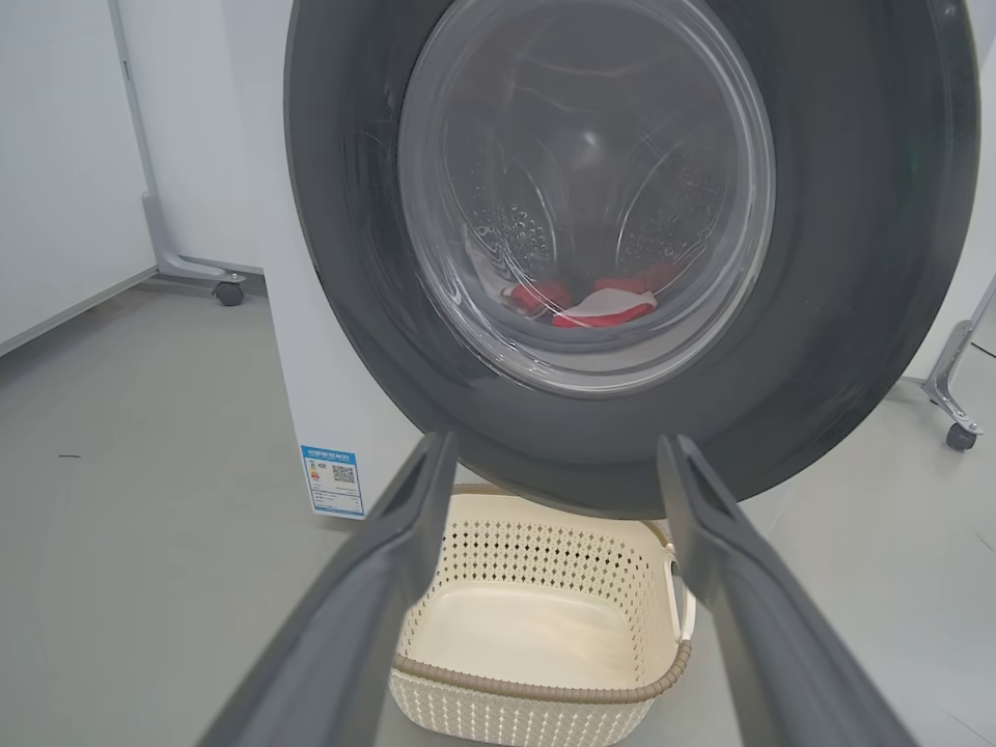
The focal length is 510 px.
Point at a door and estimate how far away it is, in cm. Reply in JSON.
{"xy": [866, 260], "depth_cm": 26.7}
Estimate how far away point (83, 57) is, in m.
0.829
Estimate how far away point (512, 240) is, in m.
0.501
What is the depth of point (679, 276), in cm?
48.9
